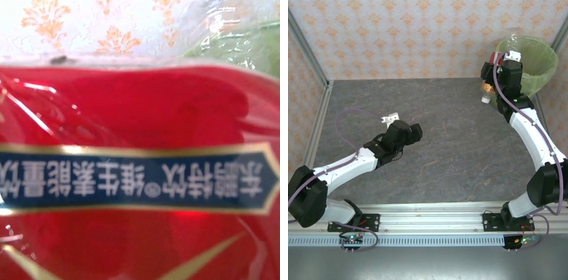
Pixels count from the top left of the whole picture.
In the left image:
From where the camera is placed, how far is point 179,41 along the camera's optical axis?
0.36 m

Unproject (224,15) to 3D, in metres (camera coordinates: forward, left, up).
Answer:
(0.346, -0.105, 0.155)

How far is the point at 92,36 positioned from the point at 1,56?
11.8 cm

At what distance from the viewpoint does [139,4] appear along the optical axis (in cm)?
32.2

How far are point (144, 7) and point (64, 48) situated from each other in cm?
11.0

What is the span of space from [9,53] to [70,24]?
0.282 feet

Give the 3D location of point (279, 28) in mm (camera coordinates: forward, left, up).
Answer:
(325, -160, 129)

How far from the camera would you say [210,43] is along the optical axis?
322 mm

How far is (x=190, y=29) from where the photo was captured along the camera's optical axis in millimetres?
352

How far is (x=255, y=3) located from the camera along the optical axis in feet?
1.12

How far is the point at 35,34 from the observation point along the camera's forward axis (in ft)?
1.06

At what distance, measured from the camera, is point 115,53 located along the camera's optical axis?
355mm

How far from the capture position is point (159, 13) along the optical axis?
33.3cm

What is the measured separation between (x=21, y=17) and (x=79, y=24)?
6.8 centimetres
